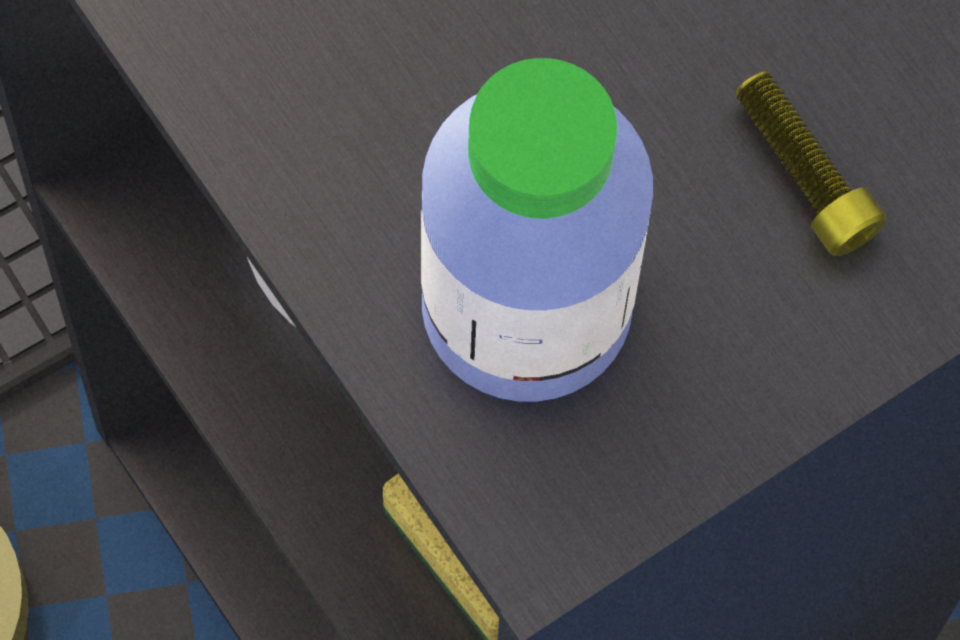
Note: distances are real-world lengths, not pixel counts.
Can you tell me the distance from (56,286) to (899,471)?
0.415 metres

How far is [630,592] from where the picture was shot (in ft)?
2.561

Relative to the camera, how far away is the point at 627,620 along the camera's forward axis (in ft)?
2.650

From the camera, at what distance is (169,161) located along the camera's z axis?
3.559 ft

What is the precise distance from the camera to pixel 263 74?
0.798 m

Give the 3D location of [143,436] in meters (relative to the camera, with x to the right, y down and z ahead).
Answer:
(-0.133, 0.046, 1.340)

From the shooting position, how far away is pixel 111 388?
1.291m

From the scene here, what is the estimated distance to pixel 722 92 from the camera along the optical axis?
2.620 ft

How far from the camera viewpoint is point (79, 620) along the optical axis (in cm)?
132.3

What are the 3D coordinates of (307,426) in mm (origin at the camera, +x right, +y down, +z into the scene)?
(-54, 33, 1056)

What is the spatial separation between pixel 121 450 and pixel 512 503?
0.593 m

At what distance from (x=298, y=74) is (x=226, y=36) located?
20mm

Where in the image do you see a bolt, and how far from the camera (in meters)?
[812,169], 0.780 meters

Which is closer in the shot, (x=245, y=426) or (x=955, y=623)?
(x=245, y=426)

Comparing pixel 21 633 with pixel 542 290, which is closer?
pixel 542 290

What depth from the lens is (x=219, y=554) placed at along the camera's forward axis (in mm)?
1324

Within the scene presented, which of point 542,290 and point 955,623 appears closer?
point 542,290

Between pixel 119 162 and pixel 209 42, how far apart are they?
0.948 feet
